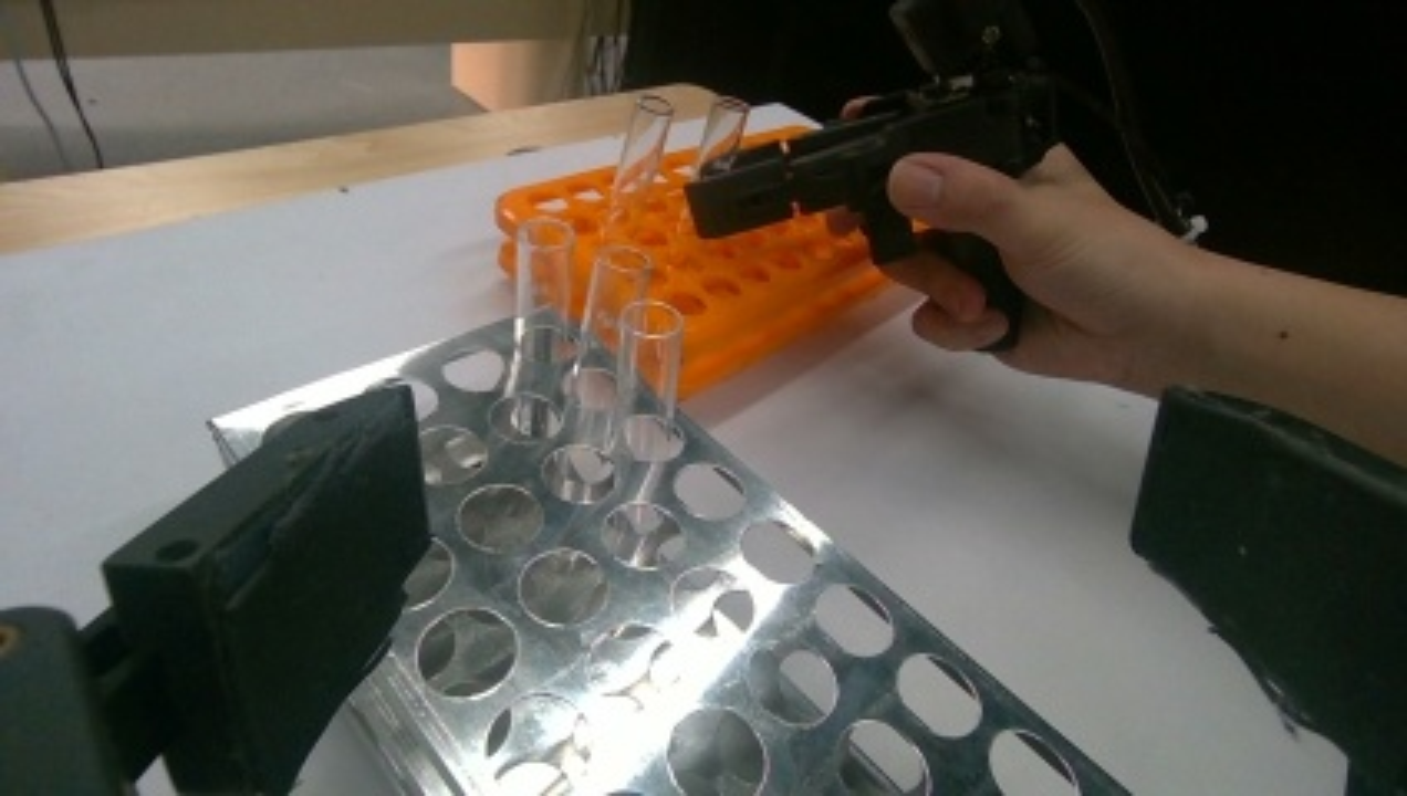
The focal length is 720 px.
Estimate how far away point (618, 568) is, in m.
0.162
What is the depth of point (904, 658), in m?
0.160
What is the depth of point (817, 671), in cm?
15.3
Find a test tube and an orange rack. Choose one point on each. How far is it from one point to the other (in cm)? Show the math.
Test tube: pixel (652, 323), depth ≈ 18.0 cm
Orange rack: pixel (758, 283), depth ≈ 31.5 cm
Gap across the image ≈ 4.8 cm
Depth gap = 31.5 - 18.0 = 13.5 cm
Straight-line distance = √(gap across the image² + depth gap²) = √(4.8² + 13.5²) = 14.3 cm
